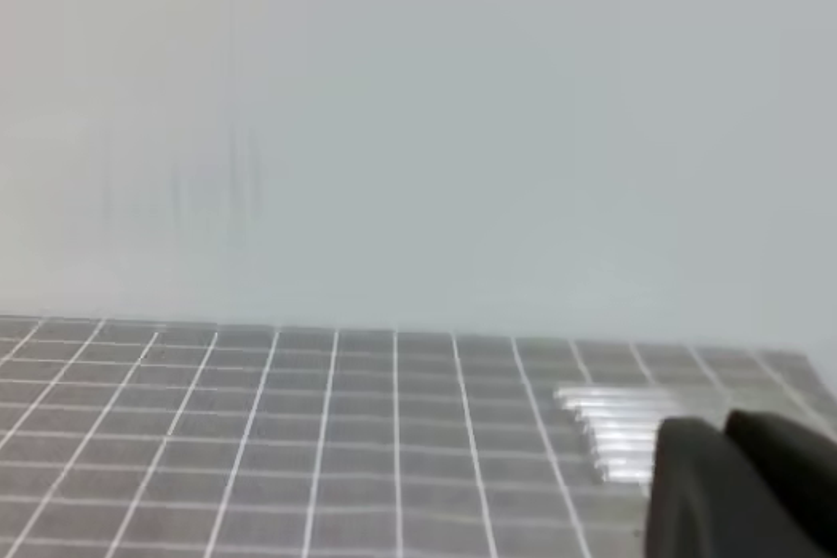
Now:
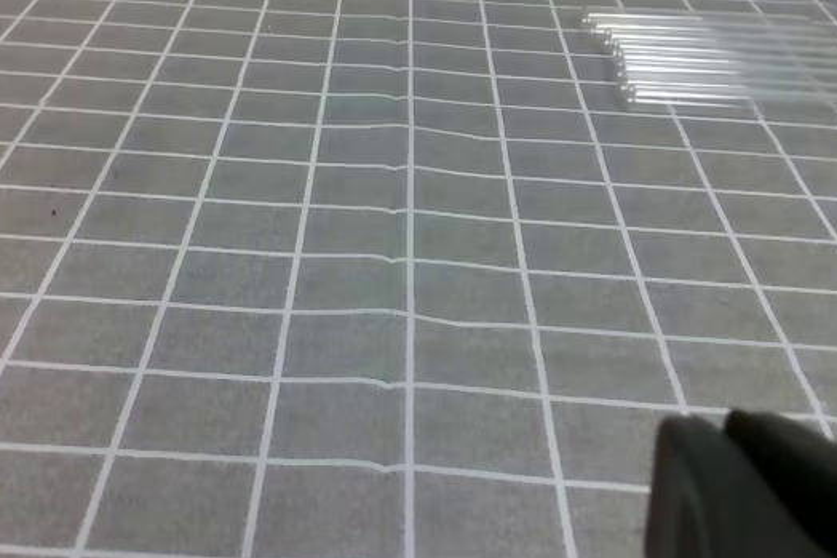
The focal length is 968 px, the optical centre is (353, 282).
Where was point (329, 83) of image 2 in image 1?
[321, 465]
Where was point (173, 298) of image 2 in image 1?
out of view
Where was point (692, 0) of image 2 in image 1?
[656, 374]
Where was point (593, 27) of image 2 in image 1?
[564, 404]
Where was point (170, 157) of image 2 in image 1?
[168, 549]
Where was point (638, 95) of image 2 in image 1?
[610, 473]
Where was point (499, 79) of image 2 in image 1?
[480, 458]
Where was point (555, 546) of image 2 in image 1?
out of view
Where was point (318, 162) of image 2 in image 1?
[311, 548]
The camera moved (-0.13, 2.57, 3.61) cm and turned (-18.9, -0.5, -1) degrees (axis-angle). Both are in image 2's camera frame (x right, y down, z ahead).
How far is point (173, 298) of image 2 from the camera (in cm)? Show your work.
In image 1: out of view, so can't triangulate
Depth by eye ≈ 36.6 cm
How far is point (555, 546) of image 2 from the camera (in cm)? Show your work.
In image 1: out of view, so can't triangulate
Depth by eye ≈ 28.0 cm
